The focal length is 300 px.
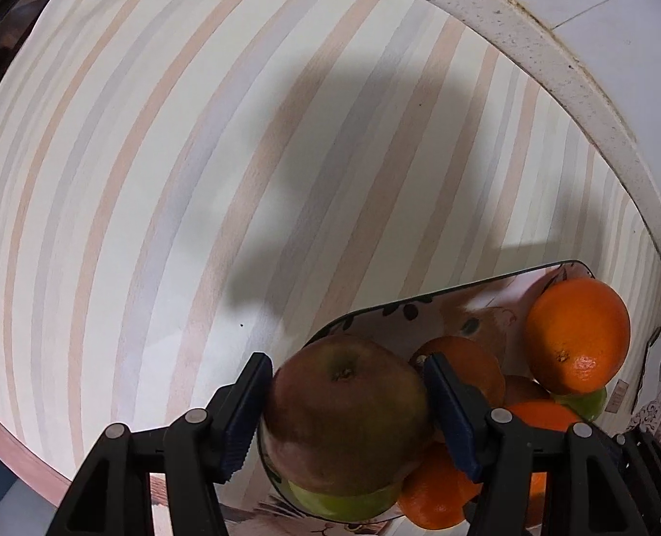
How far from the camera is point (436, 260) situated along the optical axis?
164mm

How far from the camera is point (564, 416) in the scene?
0.089 m

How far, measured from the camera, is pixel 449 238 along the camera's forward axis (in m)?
0.164

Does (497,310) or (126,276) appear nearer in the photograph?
(126,276)

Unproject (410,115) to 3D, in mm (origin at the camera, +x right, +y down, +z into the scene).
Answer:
(46, -91, 154)

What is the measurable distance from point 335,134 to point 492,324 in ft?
0.483

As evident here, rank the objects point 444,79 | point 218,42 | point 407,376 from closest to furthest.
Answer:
point 407,376 → point 218,42 → point 444,79

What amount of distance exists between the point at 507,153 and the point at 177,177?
207 mm

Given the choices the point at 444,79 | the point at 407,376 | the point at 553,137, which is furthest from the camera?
the point at 553,137

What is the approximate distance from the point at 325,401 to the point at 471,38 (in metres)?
0.250

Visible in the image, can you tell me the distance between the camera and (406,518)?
182 mm

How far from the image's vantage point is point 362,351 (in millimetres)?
85

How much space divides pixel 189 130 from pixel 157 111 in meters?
0.026

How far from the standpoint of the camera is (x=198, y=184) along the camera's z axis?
138mm

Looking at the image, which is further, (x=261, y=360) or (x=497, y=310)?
(x=497, y=310)

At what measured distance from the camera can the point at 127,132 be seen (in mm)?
126

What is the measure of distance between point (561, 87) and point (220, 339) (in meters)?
0.316

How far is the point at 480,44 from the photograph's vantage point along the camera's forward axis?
6.18 inches

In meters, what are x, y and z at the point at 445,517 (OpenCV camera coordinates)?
(0.057, 0.127, 0.102)

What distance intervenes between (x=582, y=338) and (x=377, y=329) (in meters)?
0.112

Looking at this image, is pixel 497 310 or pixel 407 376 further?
pixel 497 310

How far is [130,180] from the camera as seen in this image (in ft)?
0.428

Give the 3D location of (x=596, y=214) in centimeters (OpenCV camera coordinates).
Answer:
(24.8, -5.4, 19.1)
